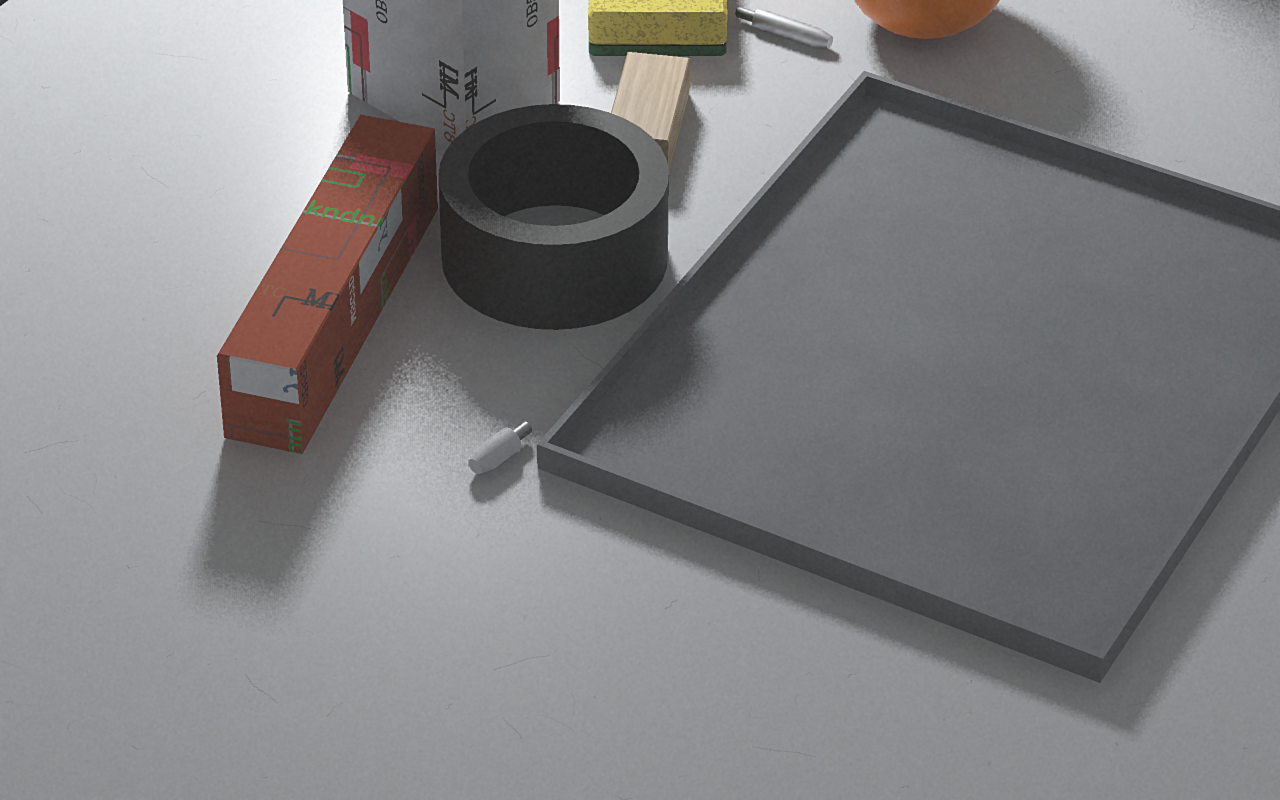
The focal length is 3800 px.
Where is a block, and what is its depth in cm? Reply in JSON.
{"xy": [654, 96], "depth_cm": 177.0}
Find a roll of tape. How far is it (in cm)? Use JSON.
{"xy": [554, 257], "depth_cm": 164.8}
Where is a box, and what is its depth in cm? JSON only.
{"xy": [328, 285], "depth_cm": 162.2}
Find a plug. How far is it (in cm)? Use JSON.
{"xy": [498, 448], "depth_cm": 159.9}
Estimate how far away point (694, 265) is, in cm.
168.7
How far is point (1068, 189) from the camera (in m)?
1.75
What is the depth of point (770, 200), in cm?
173.7
